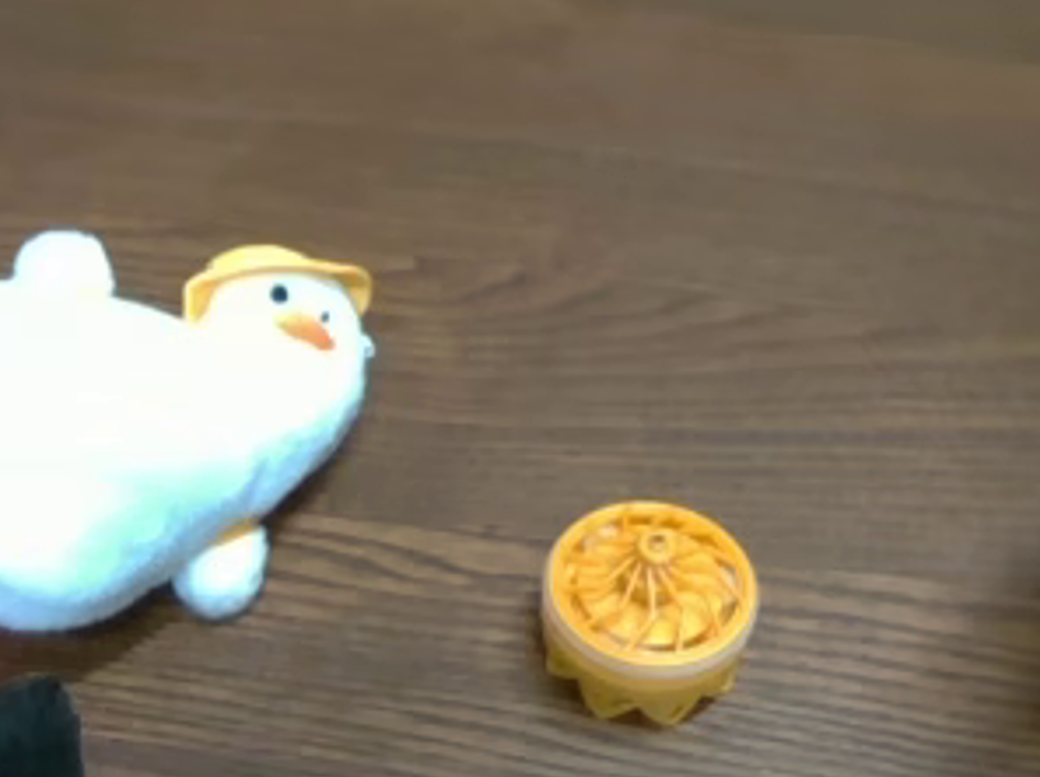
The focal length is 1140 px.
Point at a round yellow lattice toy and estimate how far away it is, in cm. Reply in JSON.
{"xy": [649, 572], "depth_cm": 27.5}
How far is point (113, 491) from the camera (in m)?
0.24
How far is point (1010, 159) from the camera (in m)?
0.51
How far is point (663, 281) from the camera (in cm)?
40.8
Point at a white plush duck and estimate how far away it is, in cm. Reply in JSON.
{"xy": [64, 439], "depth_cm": 23.6}
